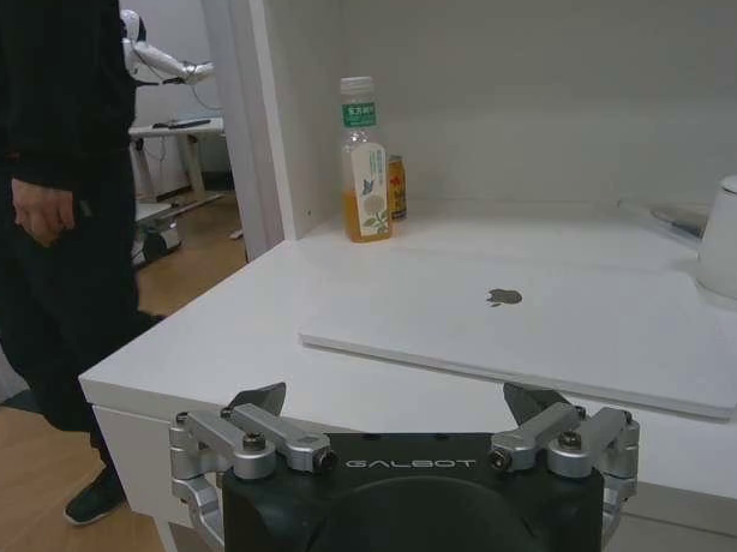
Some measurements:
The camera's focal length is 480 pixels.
Tell me the distance between the camera and the orange juice bottle at x=363, y=183. Report lengths in centimetres. Round it.

60

Give the depth of the surface at x=707, y=13 relative to the camera. Report lengths in centimetres. Round it.

60

the depth at the surface at x=503, y=189 in centimetres? Round it.

77

The silver laptop at x=526, y=330 is how far from the camera in centimetres? Round it.

37

Determine whether the surface at x=238, y=282 is positioned at a distance of less than 28cm from the camera.

No

How far does the surface at x=251, y=213 lie from the point of view of this shot in centimetres? Round it.

96

what is distance between the silver laptop at x=526, y=330 and the surface at x=213, y=155
Report lengths in centimetres. Round it.

477

